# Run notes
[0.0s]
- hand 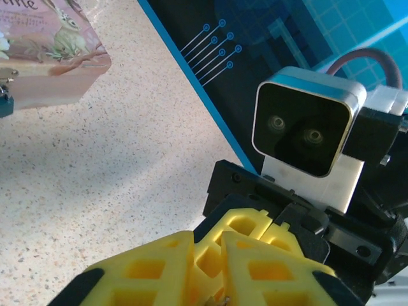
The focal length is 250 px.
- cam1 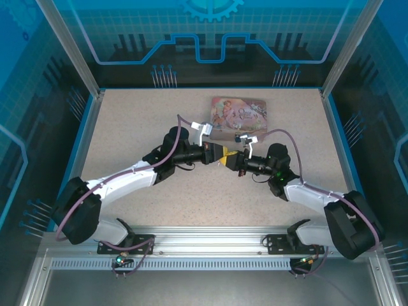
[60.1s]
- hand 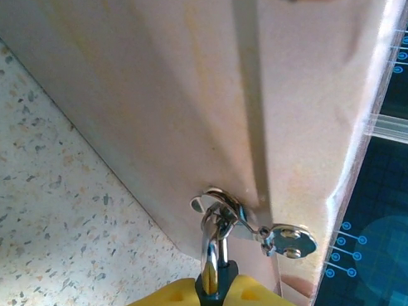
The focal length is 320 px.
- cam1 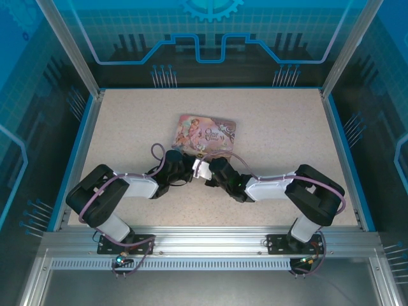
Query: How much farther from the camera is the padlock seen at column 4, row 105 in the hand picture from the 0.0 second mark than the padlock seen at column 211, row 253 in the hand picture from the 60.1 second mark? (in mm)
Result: 156mm.
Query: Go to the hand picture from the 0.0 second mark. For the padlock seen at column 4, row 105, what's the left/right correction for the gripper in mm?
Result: 198mm to the left.
